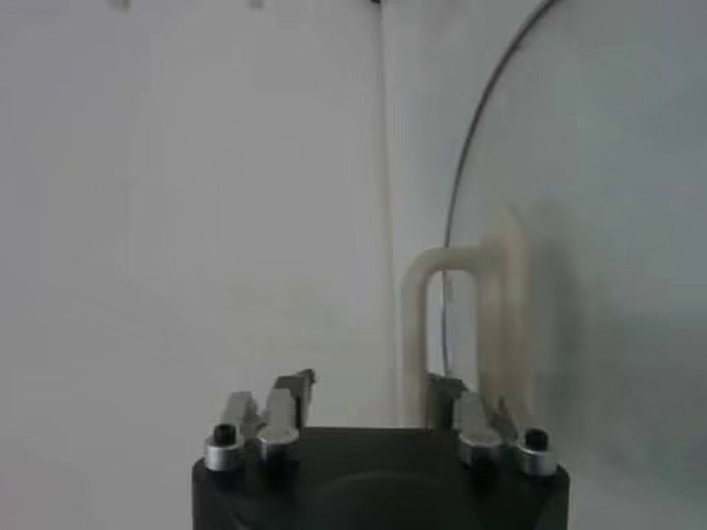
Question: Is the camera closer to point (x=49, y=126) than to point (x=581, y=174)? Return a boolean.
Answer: false

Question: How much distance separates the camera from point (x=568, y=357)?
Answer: It's about 203 mm away.

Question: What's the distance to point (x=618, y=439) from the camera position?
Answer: Approximately 175 mm.

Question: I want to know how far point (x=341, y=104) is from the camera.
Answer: It's about 542 mm away.

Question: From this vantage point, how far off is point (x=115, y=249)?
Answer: Looks like 505 mm.

